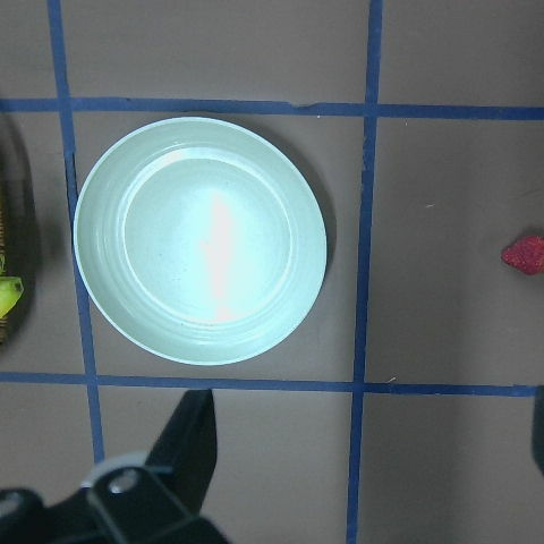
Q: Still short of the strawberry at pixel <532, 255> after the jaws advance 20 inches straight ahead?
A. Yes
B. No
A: B
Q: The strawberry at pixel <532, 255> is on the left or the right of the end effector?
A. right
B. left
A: A
